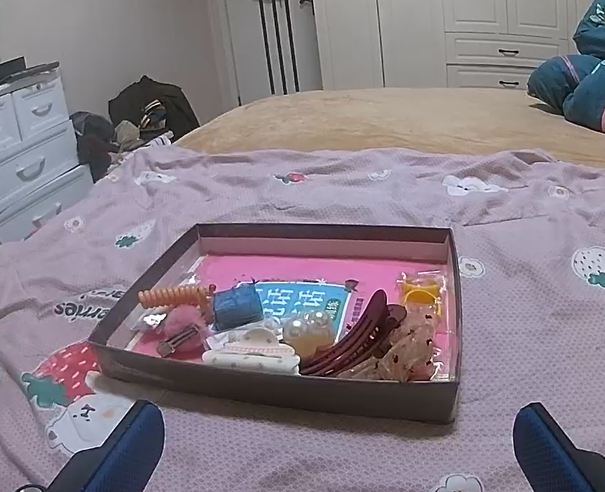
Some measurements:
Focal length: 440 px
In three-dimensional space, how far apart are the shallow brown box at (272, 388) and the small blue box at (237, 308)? 0.11 m
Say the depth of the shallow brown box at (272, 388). 0.29 m
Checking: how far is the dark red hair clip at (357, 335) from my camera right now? 0.32 m
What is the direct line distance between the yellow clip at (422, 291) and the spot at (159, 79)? 2.79 m
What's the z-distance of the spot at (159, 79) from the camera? 2.67 m
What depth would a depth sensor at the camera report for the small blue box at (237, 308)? 0.38 m
